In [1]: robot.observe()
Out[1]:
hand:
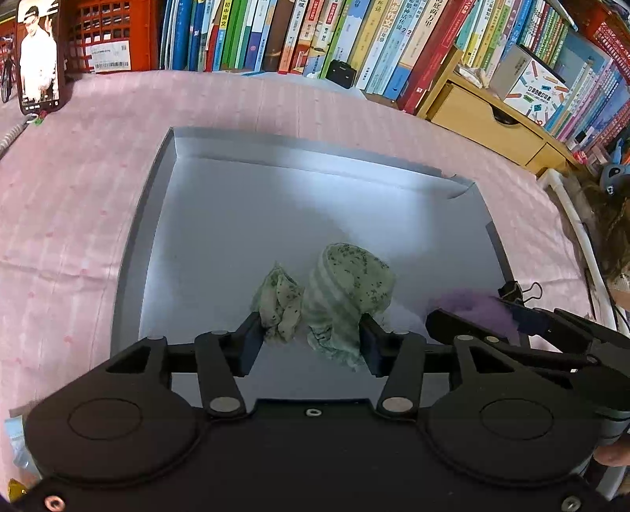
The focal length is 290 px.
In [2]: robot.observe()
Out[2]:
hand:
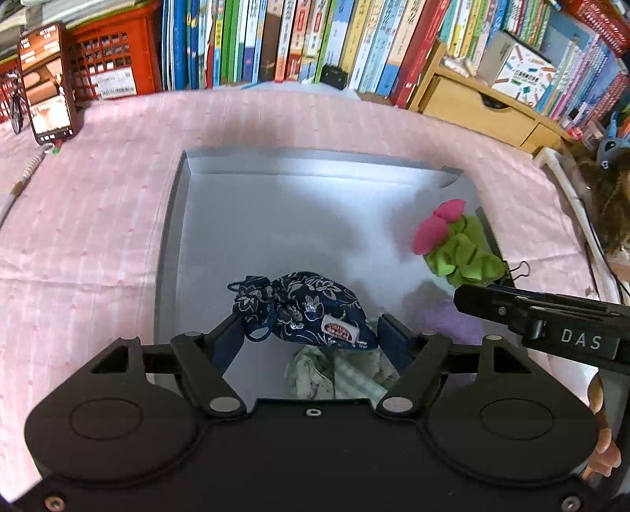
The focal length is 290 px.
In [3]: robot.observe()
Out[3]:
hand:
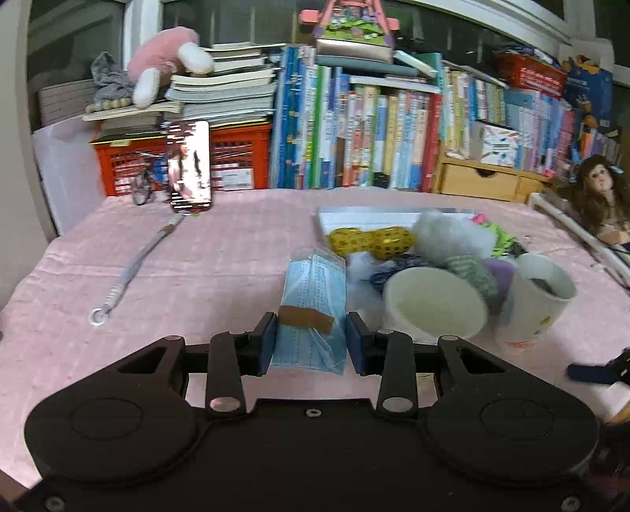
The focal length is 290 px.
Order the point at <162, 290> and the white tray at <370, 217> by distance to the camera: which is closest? the point at <162, 290>
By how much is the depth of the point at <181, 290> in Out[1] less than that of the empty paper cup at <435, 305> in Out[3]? 1.1 in
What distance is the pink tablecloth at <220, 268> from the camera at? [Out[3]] about 13.8 in
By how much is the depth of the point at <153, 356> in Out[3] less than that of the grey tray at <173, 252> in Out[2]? 5.1 in
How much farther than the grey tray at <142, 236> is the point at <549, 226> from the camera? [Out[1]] about 7.8 in
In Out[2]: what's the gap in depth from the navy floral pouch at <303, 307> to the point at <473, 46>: about 7.8 in
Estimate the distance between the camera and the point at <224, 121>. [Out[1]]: about 10.3 in
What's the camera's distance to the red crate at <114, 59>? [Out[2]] about 9.8 in
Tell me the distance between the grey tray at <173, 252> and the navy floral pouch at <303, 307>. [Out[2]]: about 4.8 in
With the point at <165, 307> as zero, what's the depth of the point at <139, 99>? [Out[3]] about 4.2 in
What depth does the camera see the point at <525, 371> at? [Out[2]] about 2.5 in
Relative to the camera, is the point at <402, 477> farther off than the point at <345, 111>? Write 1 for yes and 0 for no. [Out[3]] 0
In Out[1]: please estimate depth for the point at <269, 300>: about 5.5 in
